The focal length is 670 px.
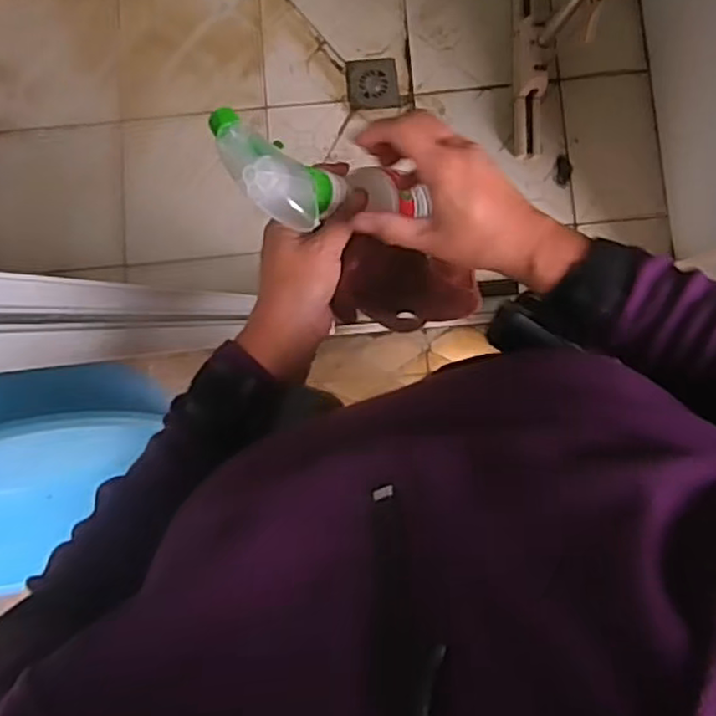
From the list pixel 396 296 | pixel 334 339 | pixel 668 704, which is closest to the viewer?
pixel 668 704

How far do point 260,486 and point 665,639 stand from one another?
0.17 m

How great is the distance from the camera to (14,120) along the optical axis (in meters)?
1.47

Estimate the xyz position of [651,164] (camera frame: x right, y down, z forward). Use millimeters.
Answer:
(589, -388, 1229)

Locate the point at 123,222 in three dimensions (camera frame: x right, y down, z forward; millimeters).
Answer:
(-479, -295, 1462)

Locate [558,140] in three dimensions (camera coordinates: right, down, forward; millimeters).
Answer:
(405, -442, 1259)

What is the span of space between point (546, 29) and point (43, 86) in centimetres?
106.1

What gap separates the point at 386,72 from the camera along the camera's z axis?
4.381 ft

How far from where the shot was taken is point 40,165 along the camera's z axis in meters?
1.47

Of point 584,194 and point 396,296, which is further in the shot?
point 584,194

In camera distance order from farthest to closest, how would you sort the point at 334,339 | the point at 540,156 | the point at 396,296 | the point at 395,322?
1. the point at 334,339
2. the point at 540,156
3. the point at 395,322
4. the point at 396,296

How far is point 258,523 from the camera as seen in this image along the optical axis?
28.8 centimetres

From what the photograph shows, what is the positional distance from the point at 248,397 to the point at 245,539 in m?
0.15

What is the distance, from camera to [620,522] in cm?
22.1

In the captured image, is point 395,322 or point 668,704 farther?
point 395,322

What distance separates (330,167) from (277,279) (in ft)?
0.32

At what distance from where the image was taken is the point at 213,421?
42.5 cm

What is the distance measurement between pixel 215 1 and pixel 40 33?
38.2 cm

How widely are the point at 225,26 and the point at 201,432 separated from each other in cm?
121.8

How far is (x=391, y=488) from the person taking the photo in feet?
0.91

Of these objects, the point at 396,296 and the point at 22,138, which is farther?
the point at 22,138

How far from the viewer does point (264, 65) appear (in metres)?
1.37

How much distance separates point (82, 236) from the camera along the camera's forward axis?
1481 millimetres
